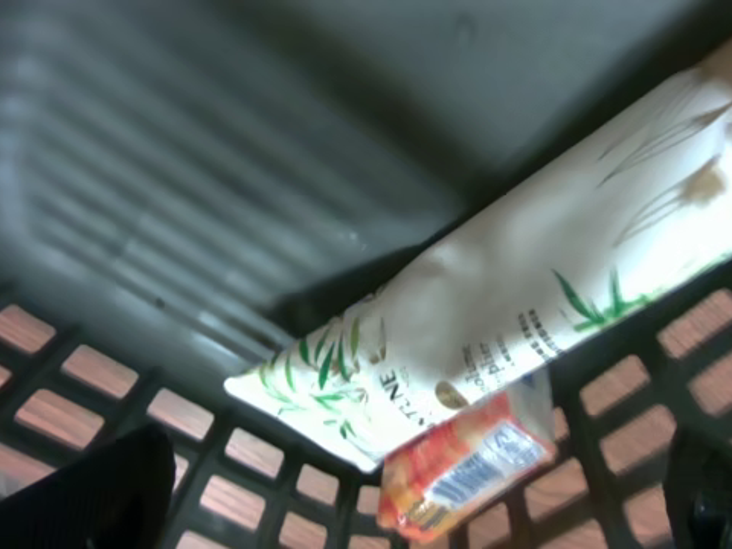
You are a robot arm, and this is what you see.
Camera-to-spot at pixel (644, 226) range in mm? Leave out the unit.
=> 115
I want to know how far the spot at pixel (546, 269) is from the camera. [mm] Leave out the unit.
=> 131
Tell me if the spot at pixel (105, 244) is nearer to the camera than 100 millimetres. Reply YES or NO.
=> NO.
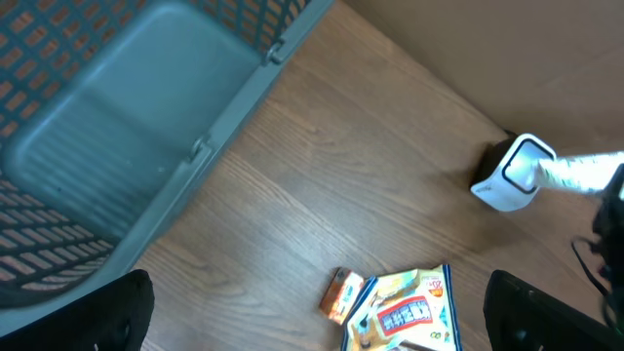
Camera-to-spot at pixel (370, 93) range in mm? Leave out the unit.
=> 598
I want to know how far the spot at pixel (103, 322) is from the camera. [mm] Leave out the unit.
=> 72
Tell me if the spot at pixel (488, 167) is nearer to the camera than 900 millimetres. Reply YES or NO.
=> YES.
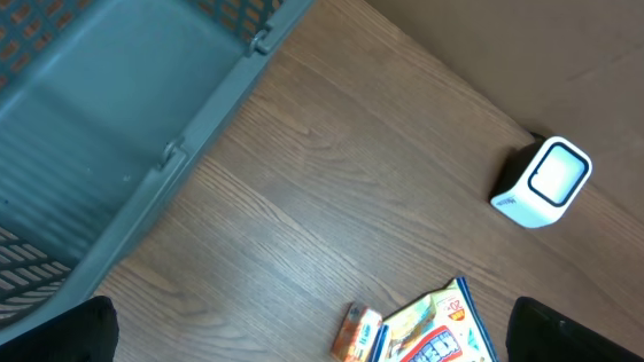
Camera-to-spot at pixel (254, 268) range in mm? Leave out the unit.
=> 495
I want to know how far the spot at pixel (636, 163) is from the camera. [mm] Leave out the unit.
=> 609
Tell me if the spot at pixel (66, 338) is nearer to the camera than 30 millimetres. Reply YES or NO.
=> NO.
